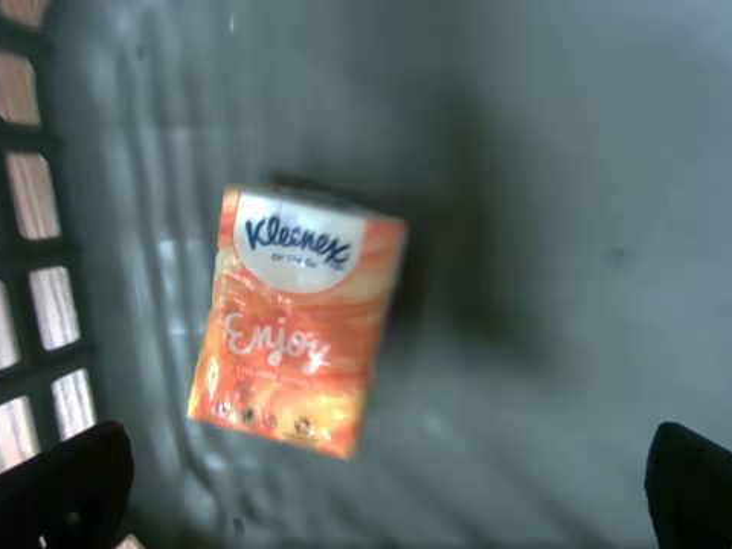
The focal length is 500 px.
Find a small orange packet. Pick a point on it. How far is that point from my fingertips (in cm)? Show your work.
Where the fingertips would meet: at (376, 450), depth ~ 9.5 cm
Small orange packet: at (310, 253), depth ~ 13.1 cm
Forward = object depth - fingertip depth = 13.1 - 9.5 = 3.6 cm
Right of the fingertips ~ -1.8 cm
Down from the fingertips ~ -3.9 cm
Total distance = sqrt(forward**2 + right**2 + down**2) = sqrt(3.6**2 + (-1.8)**2 + (-3.9)**2) = 5.6 cm
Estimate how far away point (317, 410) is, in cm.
13.5
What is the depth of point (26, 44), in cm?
15.1
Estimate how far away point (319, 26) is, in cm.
15.7
